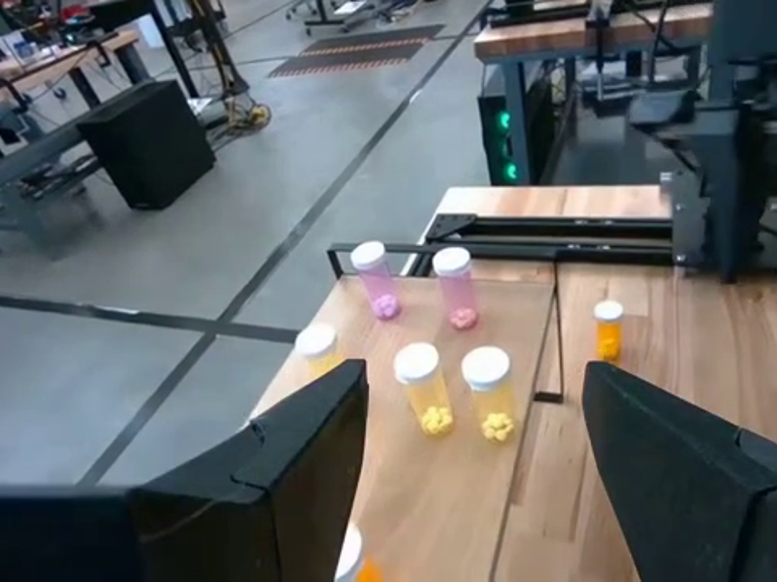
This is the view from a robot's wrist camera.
If a pointer moved straight across the picture from right to left, would it pass the pink bottle located at (368, 259) before the yellow medicine bottle located at (488, 362)?
no

To crop this photo so the yellow medicine bottle located at (488, 362) stays in but the pink bottle located at (368, 259) is cut off, which side should I trim from, left or right?
left

